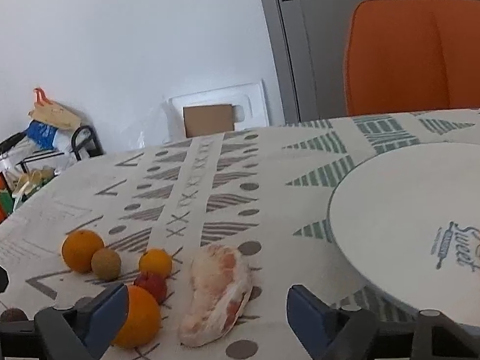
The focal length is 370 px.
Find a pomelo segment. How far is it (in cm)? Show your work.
Location: (217, 295)
Opposite edges: (192, 293), (247, 303)
Apparent size = √((247 − 192)² + (303 − 293)²) = 56 px
True size ≈ 3.6 cm
Distance = focal length × true size ÷ apparent size = 370 × 3.6 ÷ 56 = 23.8 cm
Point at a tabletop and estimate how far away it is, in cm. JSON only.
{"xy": [196, 183], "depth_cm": 39.7}
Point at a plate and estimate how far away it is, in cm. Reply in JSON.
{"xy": [392, 192], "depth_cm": 26.2}
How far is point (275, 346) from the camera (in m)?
0.198
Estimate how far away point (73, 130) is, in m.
1.777
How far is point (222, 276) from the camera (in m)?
0.236
